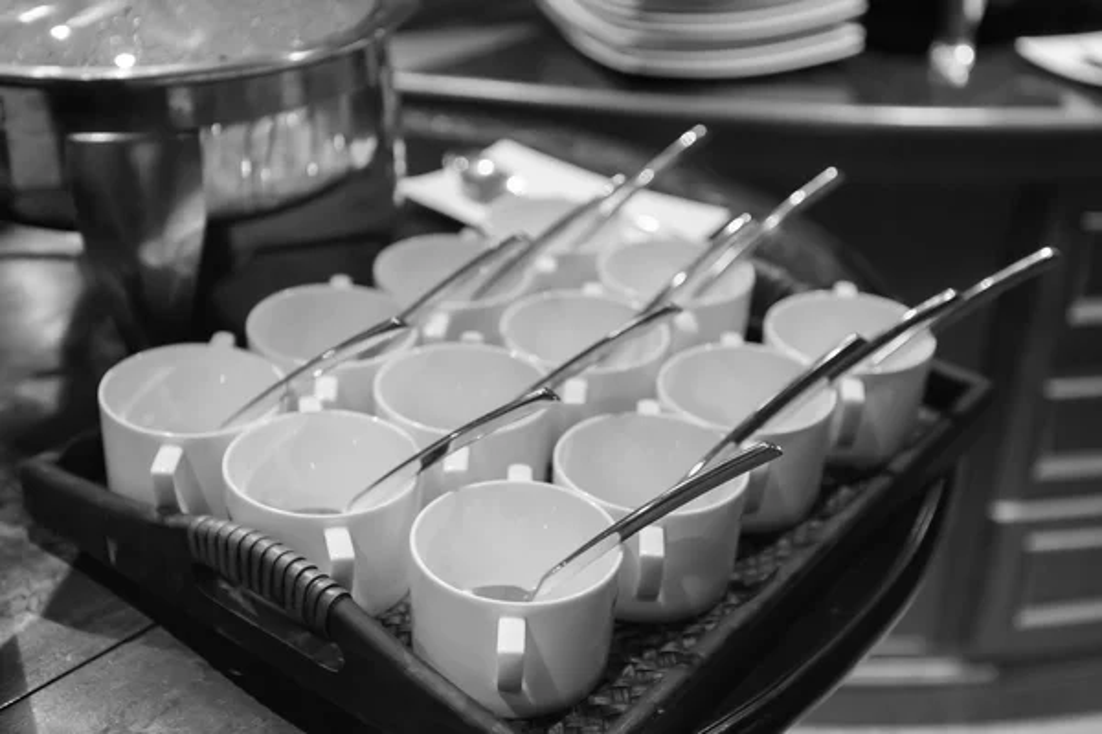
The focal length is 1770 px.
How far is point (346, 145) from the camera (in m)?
0.803
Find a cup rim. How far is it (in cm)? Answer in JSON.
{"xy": [496, 600], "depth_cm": 60.1}
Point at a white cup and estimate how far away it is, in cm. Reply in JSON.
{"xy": [509, 630], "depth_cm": 59.7}
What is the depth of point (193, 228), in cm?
76.4
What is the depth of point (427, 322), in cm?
80.2
